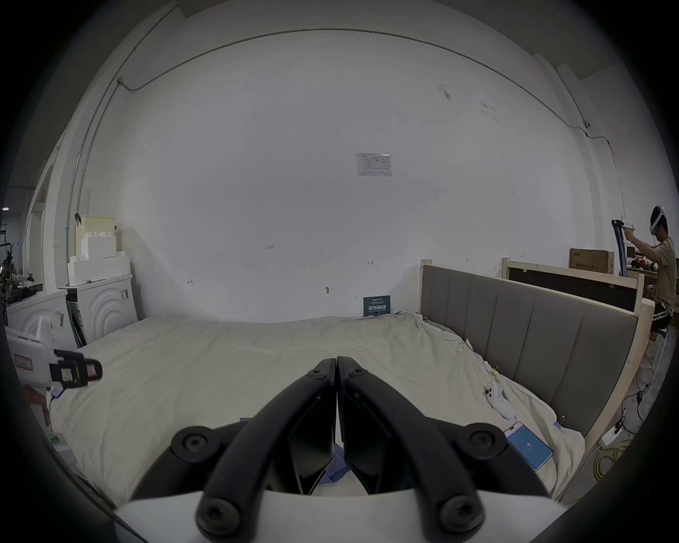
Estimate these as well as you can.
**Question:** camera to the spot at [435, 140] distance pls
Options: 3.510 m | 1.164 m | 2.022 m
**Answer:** 1.164 m

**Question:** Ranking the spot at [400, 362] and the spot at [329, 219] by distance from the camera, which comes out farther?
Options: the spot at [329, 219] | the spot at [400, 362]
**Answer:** the spot at [329, 219]

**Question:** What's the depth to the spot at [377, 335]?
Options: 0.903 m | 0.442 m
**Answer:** 0.903 m

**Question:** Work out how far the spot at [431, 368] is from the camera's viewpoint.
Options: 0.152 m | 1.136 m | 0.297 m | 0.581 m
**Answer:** 0.581 m

